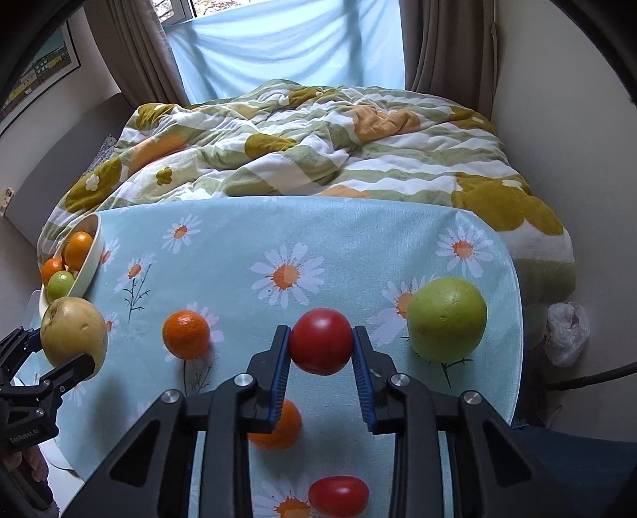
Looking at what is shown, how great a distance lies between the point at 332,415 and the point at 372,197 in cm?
37.6

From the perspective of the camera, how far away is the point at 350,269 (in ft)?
0.63

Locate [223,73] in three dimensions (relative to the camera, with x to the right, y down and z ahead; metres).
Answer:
(-0.571, -1.194, 1.026)

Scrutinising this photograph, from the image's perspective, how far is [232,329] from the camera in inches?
7.00

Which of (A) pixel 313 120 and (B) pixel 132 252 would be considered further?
(A) pixel 313 120

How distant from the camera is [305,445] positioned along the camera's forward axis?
12.8 cm

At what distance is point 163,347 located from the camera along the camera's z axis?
176 millimetres

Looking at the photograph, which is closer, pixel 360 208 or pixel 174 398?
pixel 174 398

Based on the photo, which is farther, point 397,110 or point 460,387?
point 397,110

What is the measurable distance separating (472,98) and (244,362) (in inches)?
53.78

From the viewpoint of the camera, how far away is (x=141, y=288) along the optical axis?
0.700ft

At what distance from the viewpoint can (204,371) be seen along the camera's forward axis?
0.531 feet

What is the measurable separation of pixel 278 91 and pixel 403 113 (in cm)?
58.4

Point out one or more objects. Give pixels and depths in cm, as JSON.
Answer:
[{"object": "red tomato", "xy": [321, 341], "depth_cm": 10.3}]

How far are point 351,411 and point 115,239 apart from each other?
0.38 m

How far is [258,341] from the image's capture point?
0.560ft

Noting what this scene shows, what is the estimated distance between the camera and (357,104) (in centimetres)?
69.0

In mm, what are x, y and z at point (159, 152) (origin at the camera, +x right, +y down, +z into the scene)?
(-594, -448, 691)
